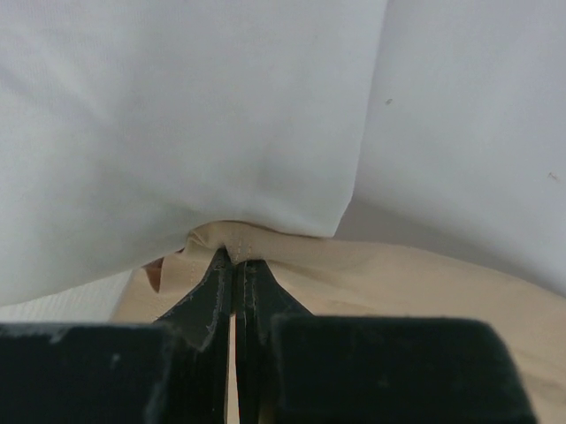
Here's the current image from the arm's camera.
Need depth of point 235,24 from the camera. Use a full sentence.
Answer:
Point 235,24 lies at roughly 12.7cm from the camera.
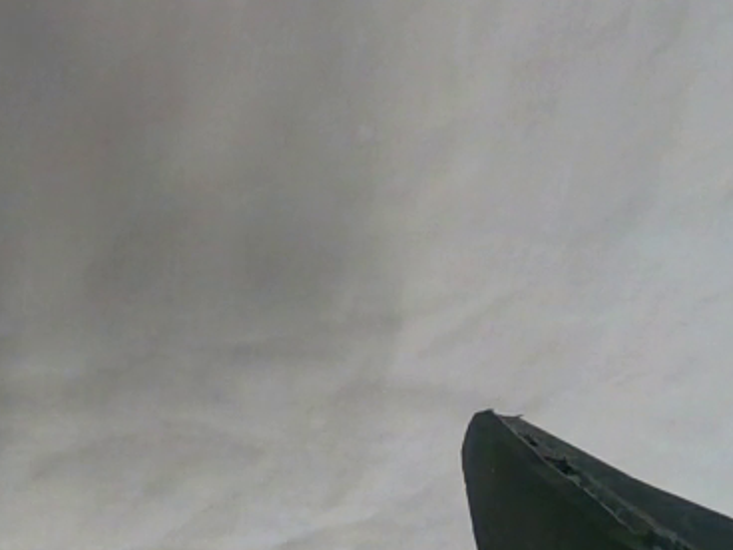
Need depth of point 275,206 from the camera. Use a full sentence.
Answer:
Point 275,206 lies at roughly 16.7cm from the camera.
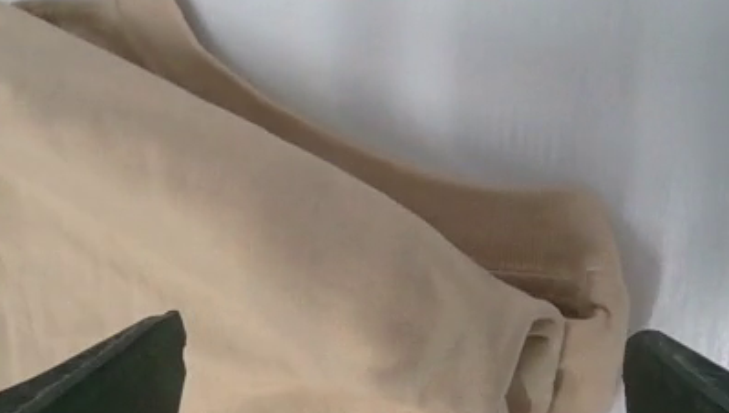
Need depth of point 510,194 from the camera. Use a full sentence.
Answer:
Point 510,194 lies at roughly 20.9cm from the camera.
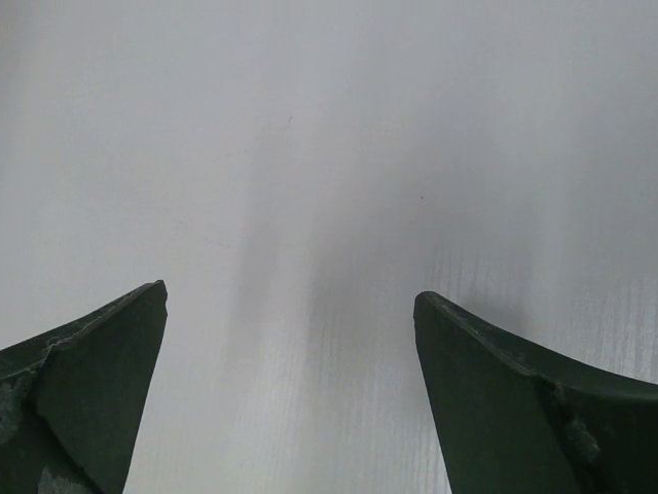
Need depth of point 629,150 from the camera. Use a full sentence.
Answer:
Point 629,150 lies at roughly 18.8cm from the camera.
